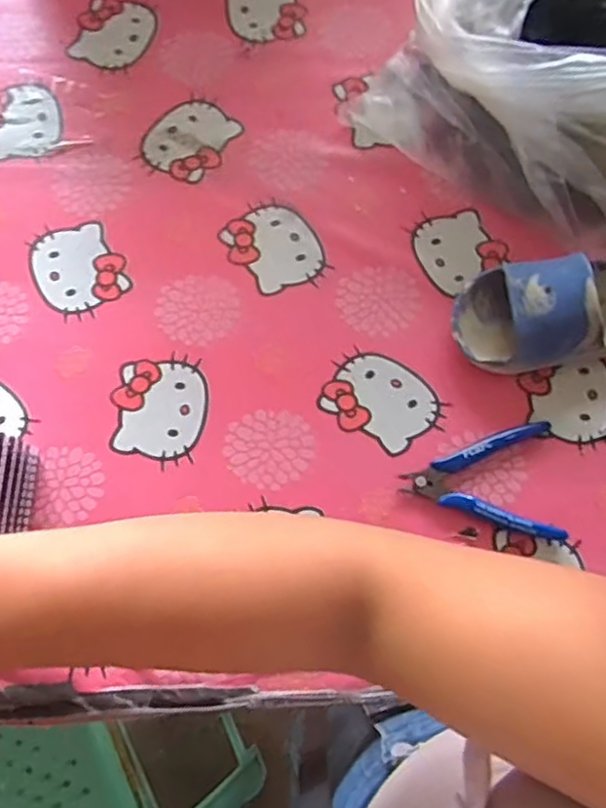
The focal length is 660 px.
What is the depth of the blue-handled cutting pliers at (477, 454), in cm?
48.9
